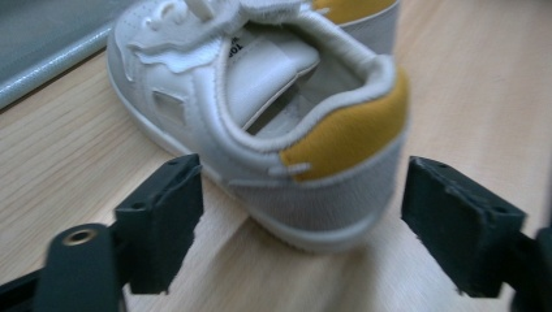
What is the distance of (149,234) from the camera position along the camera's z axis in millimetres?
62

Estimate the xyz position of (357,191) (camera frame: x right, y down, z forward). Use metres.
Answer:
(0.028, 0.012, 0.097)

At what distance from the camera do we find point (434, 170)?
3.16 inches

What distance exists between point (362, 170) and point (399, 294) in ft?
0.185

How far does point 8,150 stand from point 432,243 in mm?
188

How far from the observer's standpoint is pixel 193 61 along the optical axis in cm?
10.4

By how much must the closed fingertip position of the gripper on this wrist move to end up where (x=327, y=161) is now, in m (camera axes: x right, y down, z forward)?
(0.006, -0.006, -0.026)

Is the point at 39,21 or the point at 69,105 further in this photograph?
the point at 39,21

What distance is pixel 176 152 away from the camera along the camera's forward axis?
0.131 meters

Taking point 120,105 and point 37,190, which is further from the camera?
point 120,105

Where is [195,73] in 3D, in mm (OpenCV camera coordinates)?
(-29, -30, 101)

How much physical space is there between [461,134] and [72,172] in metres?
0.200

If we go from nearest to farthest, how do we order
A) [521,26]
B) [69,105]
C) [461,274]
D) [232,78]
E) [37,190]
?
[461,274] < [232,78] < [37,190] < [69,105] < [521,26]

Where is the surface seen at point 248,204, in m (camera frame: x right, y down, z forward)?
(-0.011, 0.019, 0.112)

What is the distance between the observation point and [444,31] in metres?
0.205

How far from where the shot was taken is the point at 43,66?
0.525 ft

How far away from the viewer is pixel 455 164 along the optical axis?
143 millimetres

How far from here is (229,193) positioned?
0.393 feet

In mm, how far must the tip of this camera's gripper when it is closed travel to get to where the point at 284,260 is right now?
36

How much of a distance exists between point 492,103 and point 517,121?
0.64 inches

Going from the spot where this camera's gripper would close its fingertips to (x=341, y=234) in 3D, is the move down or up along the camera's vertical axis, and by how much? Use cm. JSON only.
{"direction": "down", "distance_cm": 2.3}

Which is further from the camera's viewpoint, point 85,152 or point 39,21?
point 39,21

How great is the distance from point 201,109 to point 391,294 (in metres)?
0.101

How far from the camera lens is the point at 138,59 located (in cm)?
11.4

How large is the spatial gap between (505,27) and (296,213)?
0.747 feet

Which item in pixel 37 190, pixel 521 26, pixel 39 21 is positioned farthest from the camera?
pixel 521 26

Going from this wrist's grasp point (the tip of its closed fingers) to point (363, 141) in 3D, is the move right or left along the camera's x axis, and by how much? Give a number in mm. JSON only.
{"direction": "right", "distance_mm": 17}
